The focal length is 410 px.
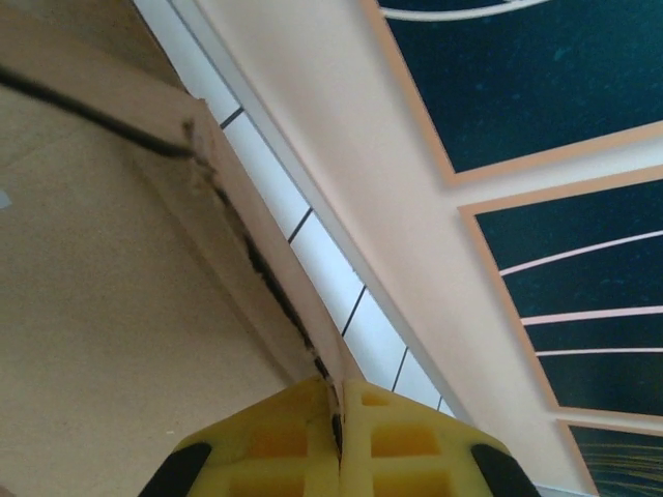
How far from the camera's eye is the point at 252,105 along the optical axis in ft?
1.048

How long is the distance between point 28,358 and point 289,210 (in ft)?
0.655

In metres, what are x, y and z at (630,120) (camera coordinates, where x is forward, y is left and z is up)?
(0.252, -0.187, 0.081)

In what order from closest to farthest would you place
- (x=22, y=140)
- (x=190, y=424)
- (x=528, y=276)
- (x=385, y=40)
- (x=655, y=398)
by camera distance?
(x=22, y=140)
(x=190, y=424)
(x=385, y=40)
(x=528, y=276)
(x=655, y=398)

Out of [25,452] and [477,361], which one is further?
[477,361]

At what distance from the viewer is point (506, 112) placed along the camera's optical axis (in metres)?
0.278

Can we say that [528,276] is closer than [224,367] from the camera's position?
No

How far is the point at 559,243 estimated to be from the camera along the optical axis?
0.334m

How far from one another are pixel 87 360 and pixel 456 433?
20.7 centimetres

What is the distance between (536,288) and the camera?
377 millimetres

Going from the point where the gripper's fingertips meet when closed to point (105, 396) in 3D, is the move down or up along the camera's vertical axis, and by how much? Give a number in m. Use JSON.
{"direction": "down", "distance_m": 0.043}

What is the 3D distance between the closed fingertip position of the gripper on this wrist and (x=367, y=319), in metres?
0.311

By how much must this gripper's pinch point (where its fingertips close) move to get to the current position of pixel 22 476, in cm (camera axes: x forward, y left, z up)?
(8.6, 13.7, -6.6)

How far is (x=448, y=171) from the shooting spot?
32.6 cm

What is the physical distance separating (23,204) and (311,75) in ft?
0.685

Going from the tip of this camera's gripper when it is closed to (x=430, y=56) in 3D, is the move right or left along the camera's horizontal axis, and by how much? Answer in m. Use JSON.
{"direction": "right", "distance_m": 0.066}

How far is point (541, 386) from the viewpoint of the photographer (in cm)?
47.7

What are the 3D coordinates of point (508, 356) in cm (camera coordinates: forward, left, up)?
(45.9, -20.1, -11.9)

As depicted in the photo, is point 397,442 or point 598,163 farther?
point 598,163

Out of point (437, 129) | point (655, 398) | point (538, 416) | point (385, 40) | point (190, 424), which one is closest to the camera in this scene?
point (190, 424)

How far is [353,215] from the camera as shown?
39.0 centimetres

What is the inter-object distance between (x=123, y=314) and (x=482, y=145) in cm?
26.5

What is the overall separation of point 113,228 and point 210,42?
157 millimetres

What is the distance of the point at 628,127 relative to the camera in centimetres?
25.6

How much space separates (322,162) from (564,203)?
19.5 cm

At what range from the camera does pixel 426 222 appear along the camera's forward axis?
1.213 feet

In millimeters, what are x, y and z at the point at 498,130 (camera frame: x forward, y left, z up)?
(289, -120, 85)
